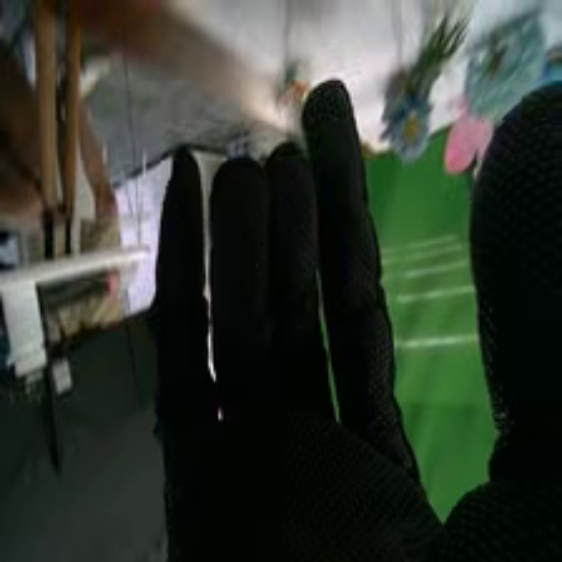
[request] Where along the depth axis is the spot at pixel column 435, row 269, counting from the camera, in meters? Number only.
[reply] 1.291
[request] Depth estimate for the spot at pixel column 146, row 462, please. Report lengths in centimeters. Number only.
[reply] 77.3
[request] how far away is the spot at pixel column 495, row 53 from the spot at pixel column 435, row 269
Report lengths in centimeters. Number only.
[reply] 124.2
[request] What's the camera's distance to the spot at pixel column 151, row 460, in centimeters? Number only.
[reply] 78.4
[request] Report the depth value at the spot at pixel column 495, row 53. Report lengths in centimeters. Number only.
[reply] 18.2
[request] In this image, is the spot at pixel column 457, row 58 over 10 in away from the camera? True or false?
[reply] false
